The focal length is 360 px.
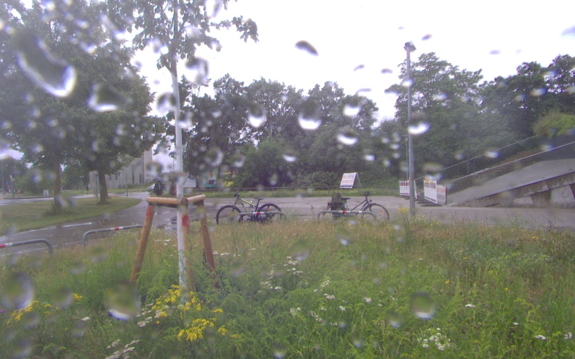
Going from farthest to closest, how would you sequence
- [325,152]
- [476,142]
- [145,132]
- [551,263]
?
[325,152]
[476,142]
[145,132]
[551,263]

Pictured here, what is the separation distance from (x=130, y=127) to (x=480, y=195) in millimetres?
22791

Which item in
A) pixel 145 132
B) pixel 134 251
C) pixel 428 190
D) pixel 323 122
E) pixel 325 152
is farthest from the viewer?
pixel 323 122

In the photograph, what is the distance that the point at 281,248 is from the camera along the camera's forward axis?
20.5 feet

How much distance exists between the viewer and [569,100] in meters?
37.7

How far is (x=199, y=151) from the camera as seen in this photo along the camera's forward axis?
48066mm

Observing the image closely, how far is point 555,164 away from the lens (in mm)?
13901

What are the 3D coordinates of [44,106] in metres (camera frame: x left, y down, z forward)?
(10.03, -2.91, 14.39)

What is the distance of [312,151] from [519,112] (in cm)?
2275

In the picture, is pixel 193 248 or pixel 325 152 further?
pixel 325 152

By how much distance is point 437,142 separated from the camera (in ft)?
128

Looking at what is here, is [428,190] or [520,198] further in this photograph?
[428,190]

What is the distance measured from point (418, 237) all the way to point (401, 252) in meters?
0.78

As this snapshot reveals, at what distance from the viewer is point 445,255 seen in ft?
17.5

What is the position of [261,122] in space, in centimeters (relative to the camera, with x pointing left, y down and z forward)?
(474, -1013, 6603)

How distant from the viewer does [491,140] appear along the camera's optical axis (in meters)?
35.8

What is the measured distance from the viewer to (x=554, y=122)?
17.8m

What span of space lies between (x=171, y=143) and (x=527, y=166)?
41.9 m

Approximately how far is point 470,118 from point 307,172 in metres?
18.7

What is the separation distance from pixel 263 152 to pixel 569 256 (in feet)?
120

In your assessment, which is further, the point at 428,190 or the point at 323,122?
the point at 323,122

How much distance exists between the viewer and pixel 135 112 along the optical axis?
2479 centimetres

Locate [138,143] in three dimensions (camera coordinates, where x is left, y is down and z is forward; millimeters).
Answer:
(12522, -2934, 29571)
